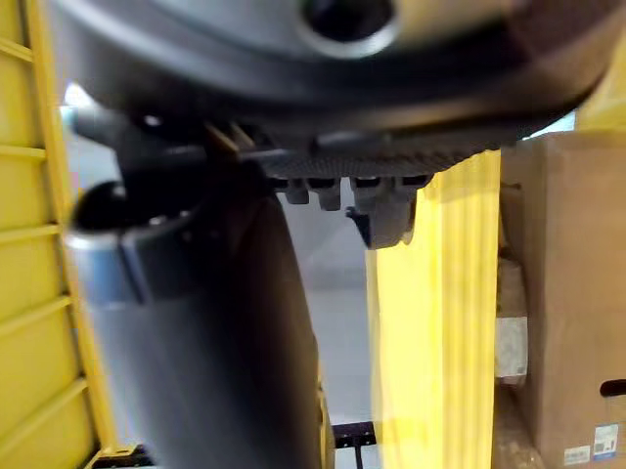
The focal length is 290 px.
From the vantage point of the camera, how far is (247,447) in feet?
0.202

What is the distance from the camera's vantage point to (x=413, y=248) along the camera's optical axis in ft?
0.700

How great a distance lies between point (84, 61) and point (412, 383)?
0.265 m

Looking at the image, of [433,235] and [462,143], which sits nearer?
[462,143]

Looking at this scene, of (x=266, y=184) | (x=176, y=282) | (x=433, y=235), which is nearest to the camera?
(x=176, y=282)

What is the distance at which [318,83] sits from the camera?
0.161 ft

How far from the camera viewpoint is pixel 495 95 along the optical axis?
0.056 m

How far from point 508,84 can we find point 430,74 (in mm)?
17

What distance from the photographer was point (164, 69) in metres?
0.047

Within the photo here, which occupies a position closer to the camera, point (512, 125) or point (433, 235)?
point (512, 125)

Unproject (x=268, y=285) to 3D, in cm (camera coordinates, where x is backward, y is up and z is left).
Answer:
(-6.2, -1.0, 1.1)

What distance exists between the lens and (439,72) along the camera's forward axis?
0.051 meters

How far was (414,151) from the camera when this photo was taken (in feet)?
0.212

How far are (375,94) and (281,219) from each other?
0.033m

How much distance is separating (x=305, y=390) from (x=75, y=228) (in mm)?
61

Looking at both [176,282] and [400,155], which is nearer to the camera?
[176,282]

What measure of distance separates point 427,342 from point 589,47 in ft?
0.586

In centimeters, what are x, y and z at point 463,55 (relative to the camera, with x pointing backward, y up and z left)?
(-5.0, 3.1, -2.4)

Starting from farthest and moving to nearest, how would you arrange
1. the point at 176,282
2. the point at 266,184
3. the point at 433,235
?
1. the point at 433,235
2. the point at 266,184
3. the point at 176,282

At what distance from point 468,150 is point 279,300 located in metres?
0.054

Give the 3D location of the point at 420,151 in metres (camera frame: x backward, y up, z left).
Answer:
(-0.065, 0.019, -0.022)

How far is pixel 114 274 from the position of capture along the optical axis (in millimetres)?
43

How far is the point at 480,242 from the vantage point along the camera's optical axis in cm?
16.9
